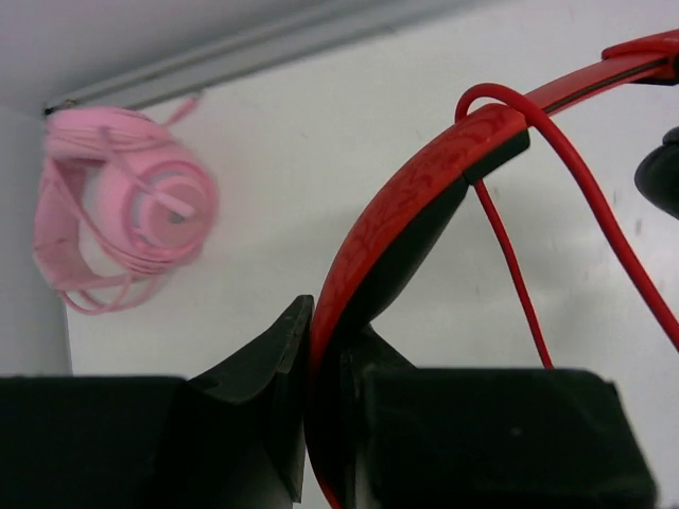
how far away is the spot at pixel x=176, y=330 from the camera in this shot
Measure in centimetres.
about 42.2 cm
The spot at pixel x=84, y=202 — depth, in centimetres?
about 35.5 cm
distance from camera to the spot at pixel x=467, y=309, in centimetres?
about 34.3 cm
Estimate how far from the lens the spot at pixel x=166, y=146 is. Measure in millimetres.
about 351 mm
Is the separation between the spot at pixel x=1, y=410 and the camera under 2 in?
yes
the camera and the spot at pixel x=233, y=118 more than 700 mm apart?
no
